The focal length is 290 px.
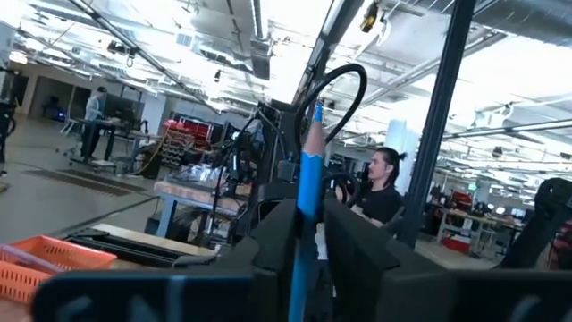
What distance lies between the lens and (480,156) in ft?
16.12

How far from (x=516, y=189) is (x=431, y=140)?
567.1 cm

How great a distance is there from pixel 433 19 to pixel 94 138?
5223mm

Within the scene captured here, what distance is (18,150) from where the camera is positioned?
4475 mm

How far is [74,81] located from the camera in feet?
15.94

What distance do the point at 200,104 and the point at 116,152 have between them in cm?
164.7

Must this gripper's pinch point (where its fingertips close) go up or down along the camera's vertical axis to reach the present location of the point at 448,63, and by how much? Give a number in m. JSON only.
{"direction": "up", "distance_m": 0.245}

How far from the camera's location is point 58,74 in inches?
189.93

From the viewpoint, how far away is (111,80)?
494.8cm

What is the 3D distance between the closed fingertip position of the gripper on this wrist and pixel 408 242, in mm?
620

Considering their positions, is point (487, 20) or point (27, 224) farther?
point (27, 224)

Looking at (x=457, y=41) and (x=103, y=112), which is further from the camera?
(x=103, y=112)

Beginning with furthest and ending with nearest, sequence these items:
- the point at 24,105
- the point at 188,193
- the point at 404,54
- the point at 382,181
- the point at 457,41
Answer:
the point at 24,105, the point at 404,54, the point at 382,181, the point at 188,193, the point at 457,41

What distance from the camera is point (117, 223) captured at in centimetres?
308.5

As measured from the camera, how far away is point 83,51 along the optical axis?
4.76m

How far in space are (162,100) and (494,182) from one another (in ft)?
19.65

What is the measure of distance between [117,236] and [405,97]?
4689 mm

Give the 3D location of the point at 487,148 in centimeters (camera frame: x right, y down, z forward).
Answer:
(341.3, -24.7, 490.6)

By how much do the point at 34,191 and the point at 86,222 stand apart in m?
1.09

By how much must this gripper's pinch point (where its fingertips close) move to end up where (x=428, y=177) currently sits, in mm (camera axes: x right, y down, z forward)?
(306, 13, 539)

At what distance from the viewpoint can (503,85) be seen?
3657 mm

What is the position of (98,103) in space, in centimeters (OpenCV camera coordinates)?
(-320.6, -101.7, 486.0)

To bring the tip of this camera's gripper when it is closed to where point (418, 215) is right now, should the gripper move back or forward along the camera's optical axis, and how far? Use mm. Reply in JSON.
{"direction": "forward", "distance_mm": 537}

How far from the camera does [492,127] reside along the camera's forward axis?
14.769 feet

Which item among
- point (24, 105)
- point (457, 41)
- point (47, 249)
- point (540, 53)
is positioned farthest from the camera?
point (24, 105)

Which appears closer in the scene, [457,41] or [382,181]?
[457,41]

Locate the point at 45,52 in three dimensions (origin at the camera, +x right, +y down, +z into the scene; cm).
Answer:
(-401.3, -183.4, 473.2)
